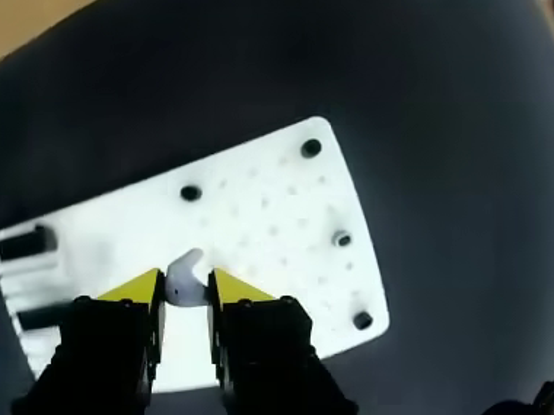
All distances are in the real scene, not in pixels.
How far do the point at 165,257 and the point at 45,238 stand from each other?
0.089m

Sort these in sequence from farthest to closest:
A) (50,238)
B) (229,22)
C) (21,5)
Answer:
(21,5)
(229,22)
(50,238)

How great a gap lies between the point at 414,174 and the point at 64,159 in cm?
26.3

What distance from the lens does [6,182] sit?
19.2 cm

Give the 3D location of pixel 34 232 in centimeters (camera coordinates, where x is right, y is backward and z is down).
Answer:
(-16.5, -16.6, 2.4)

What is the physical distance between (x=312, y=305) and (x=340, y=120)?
12.4cm

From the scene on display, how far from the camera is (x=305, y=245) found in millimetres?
197

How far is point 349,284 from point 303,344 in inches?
4.98

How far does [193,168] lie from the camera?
0.193m

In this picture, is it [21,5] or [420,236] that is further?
[21,5]

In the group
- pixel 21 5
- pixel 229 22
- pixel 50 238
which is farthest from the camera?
pixel 21 5

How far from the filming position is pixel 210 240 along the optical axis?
0.638ft

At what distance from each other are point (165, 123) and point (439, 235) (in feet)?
0.710

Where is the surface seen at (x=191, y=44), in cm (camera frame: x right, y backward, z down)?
(-5.9, -19.8, -12.0)

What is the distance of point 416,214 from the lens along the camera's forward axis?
207mm

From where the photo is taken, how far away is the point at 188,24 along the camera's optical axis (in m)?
0.198

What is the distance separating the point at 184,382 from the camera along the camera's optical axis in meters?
0.196

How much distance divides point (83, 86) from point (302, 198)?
0.617ft

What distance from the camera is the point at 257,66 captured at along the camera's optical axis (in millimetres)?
200

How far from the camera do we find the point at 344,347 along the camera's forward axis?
20.1 centimetres

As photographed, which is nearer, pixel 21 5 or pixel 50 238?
pixel 50 238

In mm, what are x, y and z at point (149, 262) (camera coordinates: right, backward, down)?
(-83, -193, 39)
